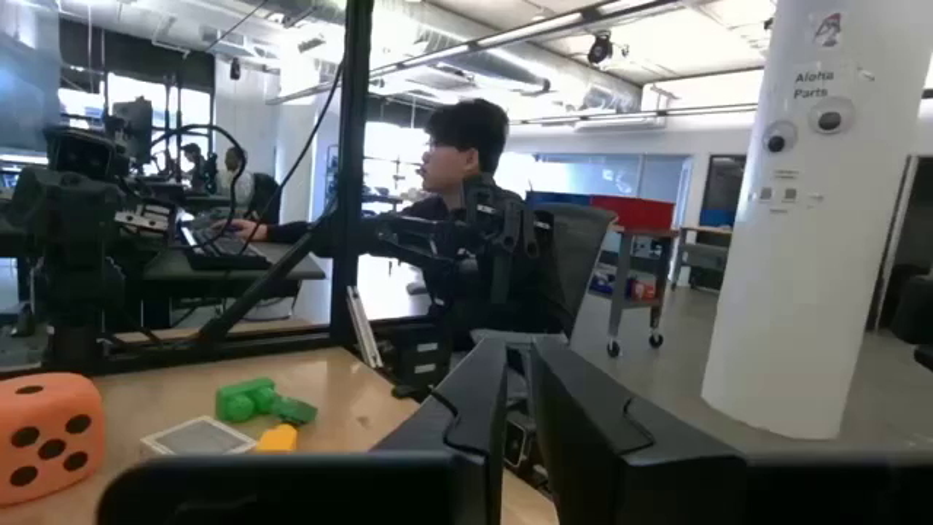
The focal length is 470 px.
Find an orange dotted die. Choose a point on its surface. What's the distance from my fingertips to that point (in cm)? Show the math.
Where the fingertips would meet: at (514, 350), depth ≈ 11.0 cm
Orange dotted die: at (50, 401), depth ≈ 38.0 cm
Ahead = object depth - fingertip depth = 38.0 - 11.0 = 27.0 cm
Right of the fingertips ≈ -35.2 cm
Down from the fingertips ≈ 9.0 cm
Total distance = √(ahead² + right² + down²) = √(27.0² + (-35.2)² + 9.0²) = 45.3 cm
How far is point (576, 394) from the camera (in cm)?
7.5
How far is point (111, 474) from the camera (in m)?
0.419
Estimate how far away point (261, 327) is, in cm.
79.8
